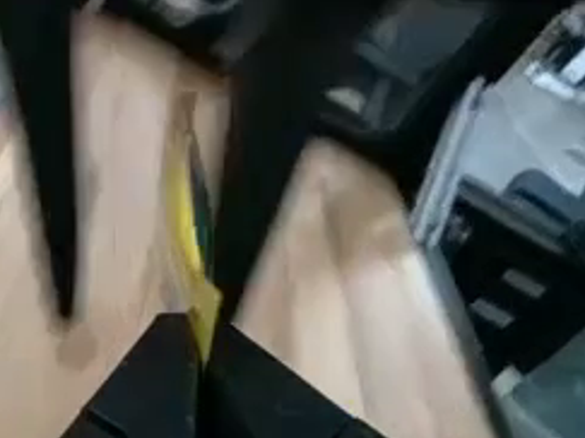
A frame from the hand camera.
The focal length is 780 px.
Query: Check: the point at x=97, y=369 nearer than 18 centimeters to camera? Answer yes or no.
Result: No
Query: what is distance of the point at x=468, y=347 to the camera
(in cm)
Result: Its depth is about 55.7 centimeters.
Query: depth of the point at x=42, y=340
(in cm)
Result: 30.0 centimeters, roughly.
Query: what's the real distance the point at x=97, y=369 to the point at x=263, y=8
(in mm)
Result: Close to 217 millimeters.
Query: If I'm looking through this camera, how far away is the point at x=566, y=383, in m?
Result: 2.883 meters from the camera.
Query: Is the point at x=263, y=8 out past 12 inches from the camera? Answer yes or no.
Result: No
